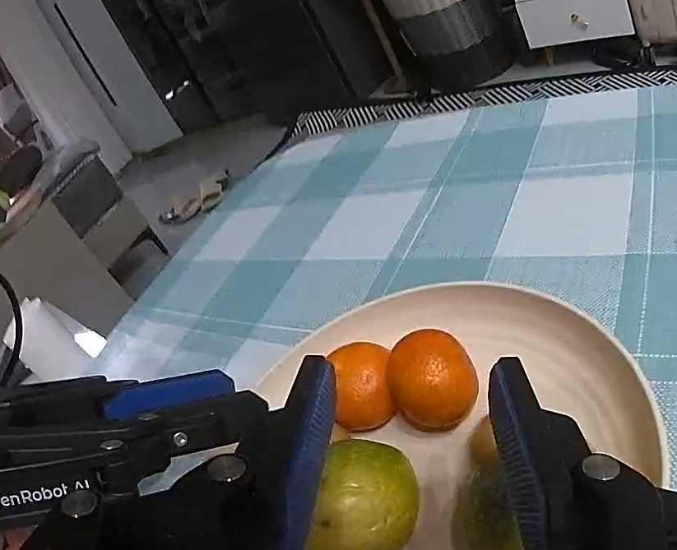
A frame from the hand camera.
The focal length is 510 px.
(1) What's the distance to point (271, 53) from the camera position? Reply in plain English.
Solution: In camera coordinates, point (271, 53) has a depth of 2.309 meters.
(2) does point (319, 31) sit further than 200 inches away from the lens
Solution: nope
